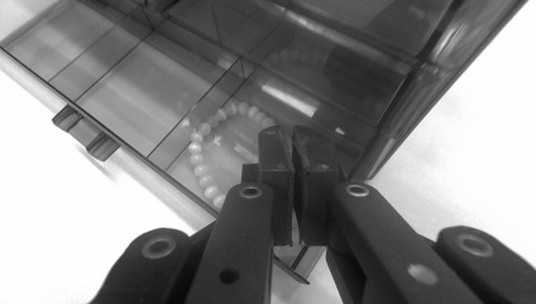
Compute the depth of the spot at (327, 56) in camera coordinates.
83 mm
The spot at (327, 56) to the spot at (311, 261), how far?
79 mm
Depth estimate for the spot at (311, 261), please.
112 mm
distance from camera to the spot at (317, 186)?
77 mm
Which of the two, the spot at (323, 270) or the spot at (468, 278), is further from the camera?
the spot at (323, 270)
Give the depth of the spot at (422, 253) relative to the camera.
53 mm
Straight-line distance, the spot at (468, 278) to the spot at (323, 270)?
66 mm
